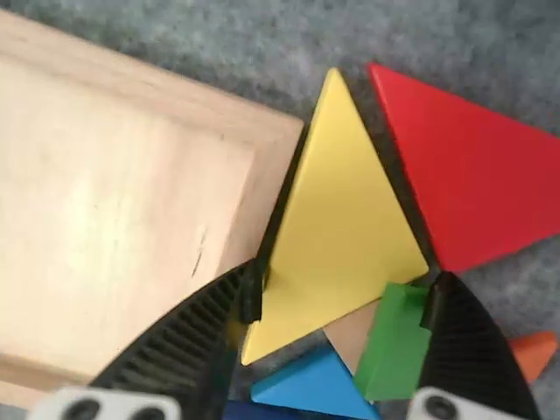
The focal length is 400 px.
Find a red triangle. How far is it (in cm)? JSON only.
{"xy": [464, 184], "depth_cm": 11.2}
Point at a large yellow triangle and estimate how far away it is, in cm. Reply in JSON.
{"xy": [337, 210], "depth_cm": 11.0}
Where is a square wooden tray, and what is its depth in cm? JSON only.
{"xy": [157, 95], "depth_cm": 10.6}
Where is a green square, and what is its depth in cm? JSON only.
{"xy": [395, 346], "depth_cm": 11.8}
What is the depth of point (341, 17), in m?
0.11
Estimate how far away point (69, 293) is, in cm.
13.4
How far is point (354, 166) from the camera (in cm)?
10.7
